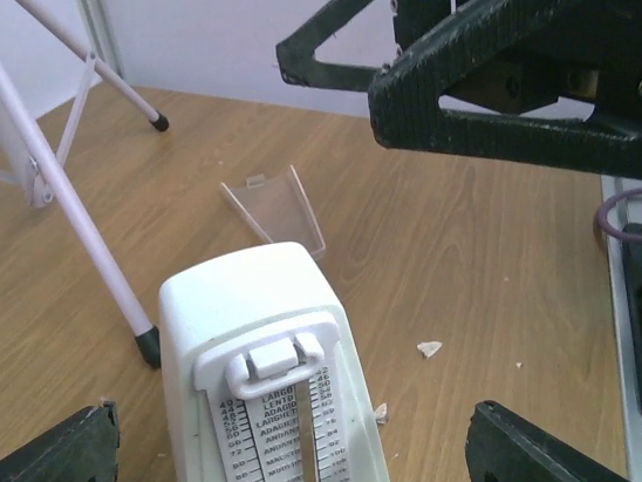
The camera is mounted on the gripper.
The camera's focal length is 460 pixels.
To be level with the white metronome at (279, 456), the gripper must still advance 1.3 centimetres.
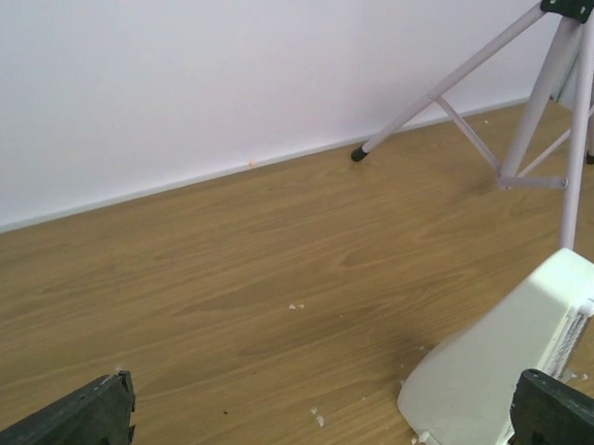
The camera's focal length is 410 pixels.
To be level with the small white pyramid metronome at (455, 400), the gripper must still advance 14.2 centimetres.
